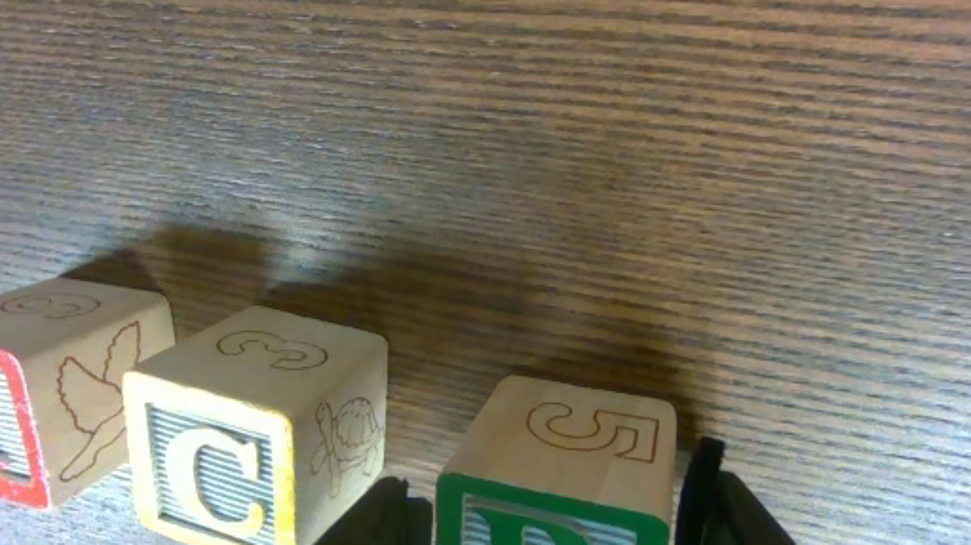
Cutting away the image from the bottom up, is the block at pixel (25, 354) gone before the cube at pixel (557, 475)?
Answer:
no
Were the wrist camera rolled upside down about its lens axis, would the block at pixel (25, 354) show up to the left or right of the cube at pixel (557, 475)?
Answer:
right
To swap the cube at pixel (557, 475) and the block at pixel (25, 354), which way should someone at the camera slide the block at pixel (25, 354), left or right?
Answer:
right
If the photo is trimmed a little at a time from the top, which of the block at pixel (25, 354) or the cube at pixel (557, 475) gets cut off first?
Answer:
the block
